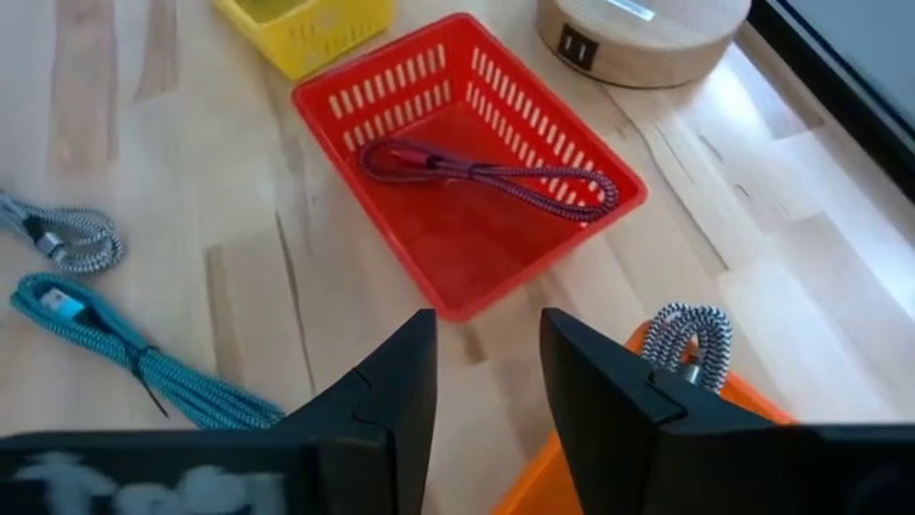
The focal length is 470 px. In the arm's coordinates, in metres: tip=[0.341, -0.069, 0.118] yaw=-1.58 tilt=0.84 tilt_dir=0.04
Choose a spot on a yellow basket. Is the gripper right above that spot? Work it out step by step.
Yellow basket: at (303, 30)
Spot straight below the gripper: (490, 417)
Offset right in the image: about -0.109 m
Offset up in the image: about 0.218 m
Image right, in the arm's axes = (cos(yaw), sin(yaw)) = (cos(-1.58), sin(-1.58)) = (-0.009, -1.000)
Image up, in the arm's axes = (-sin(yaw), cos(yaw)) = (1.000, -0.009)
Move = offset right * image right + offset up * image up = -0.109 * (-0.009, -1.000) + 0.218 * (1.000, -0.009) = (0.219, 0.107) m
New position = tip + move = (0.341, -0.069) + (0.219, 0.107) = (0.560, 0.038) m
Distance to move = sqrt(0.219^2 + 0.107^2) = 0.244 m
Lined up (within 0.02 m)? 0.244 >= 0.02, so no
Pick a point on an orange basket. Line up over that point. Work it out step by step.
Orange basket: at (541, 495)
Spot straight below the gripper: (490, 417)
Offset right in the image: about 0.021 m
Offset up in the image: about -0.034 m
Image right, in the arm's axes = (cos(yaw), sin(yaw)) = (cos(-1.58), sin(-1.58)) = (-0.009, -1.000)
Image up, in the arm's axes = (-sin(yaw), cos(yaw)) = (1.000, -0.009)
Move = offset right * image right + offset up * image up = 0.021 * (-0.009, -1.000) + (-0.034) * (1.000, -0.009) = (-0.034, -0.021) m
New position = tip + move = (0.341, -0.069) + (-0.034, -0.021) = (0.307, -0.090) m
Distance to move = sqrt((-0.034)^2 + (-0.021)^2) = 0.040 m
Lined up before the move (within 0.02 m)? 0.040 >= 0.02, so no
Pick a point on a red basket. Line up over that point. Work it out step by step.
Red basket: at (439, 90)
Spot straight below the gripper: (490, 417)
Offset right in the image: about -0.027 m
Offset up in the image: about 0.189 m
Image right, in the arm's axes = (cos(yaw), sin(yaw)) = (cos(-1.58), sin(-1.58)) = (-0.009, -1.000)
Image up, in the arm's axes = (-sin(yaw), cos(yaw)) = (1.000, -0.009)
Move = offset right * image right + offset up * image up = -0.027 * (-0.009, -1.000) + 0.189 * (1.000, -0.009) = (0.189, 0.025) m
New position = tip + move = (0.341, -0.069) + (0.189, 0.025) = (0.530, -0.044) m
Distance to move = sqrt(0.189^2 + 0.025^2) = 0.191 m
Lined up before the move (within 0.02 m)? 0.191 >= 0.02, so no
